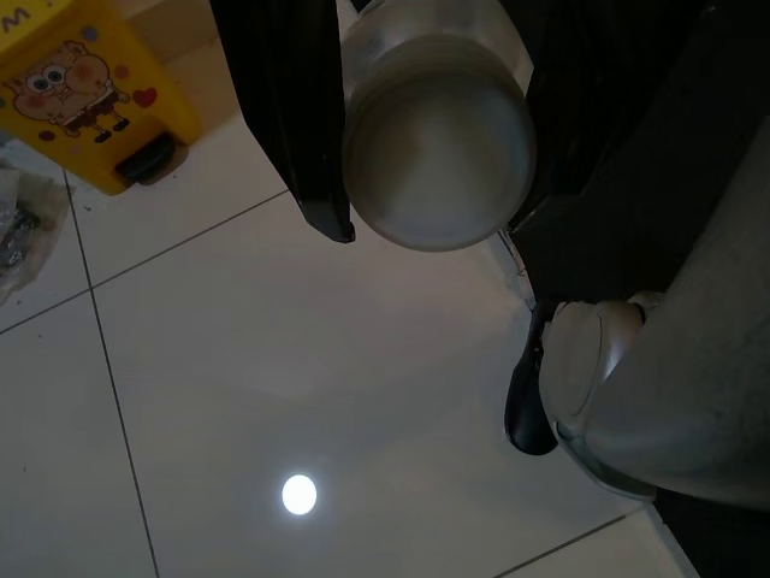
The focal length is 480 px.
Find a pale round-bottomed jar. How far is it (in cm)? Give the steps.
Position in the image: (440, 139)
Opposite edges: (346, 127), (532, 123)
Size in the image = √((532 − 346)² + (127 − 123)²) = 186 px
Actual size ≈ 3.2 cm
Depth = focal length × actual size ÷ size in the image = 480 × 3.2 ÷ 186 = 8.3 cm
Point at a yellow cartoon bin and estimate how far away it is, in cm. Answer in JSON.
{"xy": [84, 84], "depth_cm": 53.0}
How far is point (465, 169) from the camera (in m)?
0.09
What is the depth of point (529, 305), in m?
0.59
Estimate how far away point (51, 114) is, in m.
0.54
